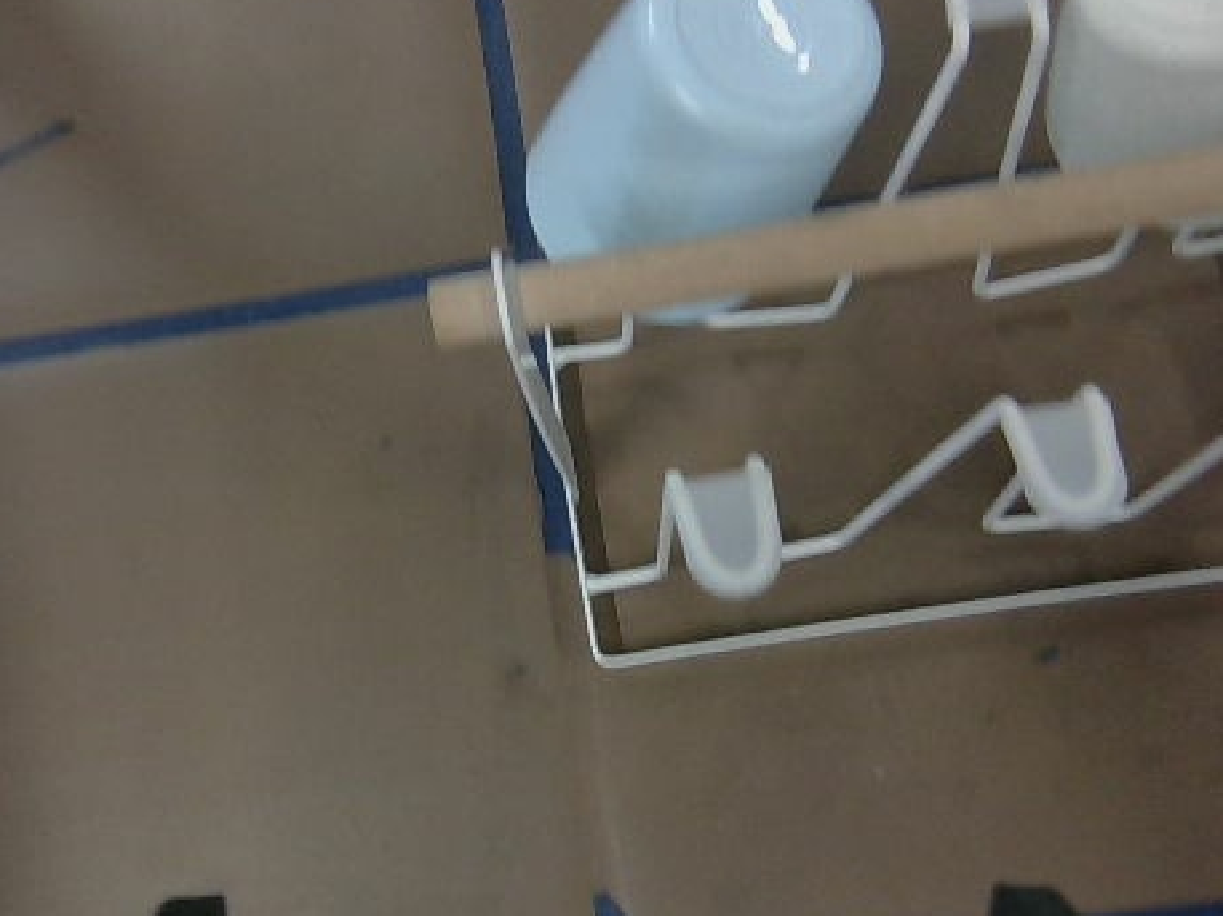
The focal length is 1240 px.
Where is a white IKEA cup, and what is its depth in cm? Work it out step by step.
Location: (708, 118)
Edges: (596, 43), (818, 191)
Span in the image = sqrt((818 - 596)**2 + (191 - 43)**2) = 267 px
True span ~ 6.2 cm
Depth = focal length * true span / span in the image = 1240 * 6.2 / 267 = 28.8 cm
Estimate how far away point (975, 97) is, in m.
0.421
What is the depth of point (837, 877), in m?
0.380
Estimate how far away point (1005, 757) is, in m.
0.380
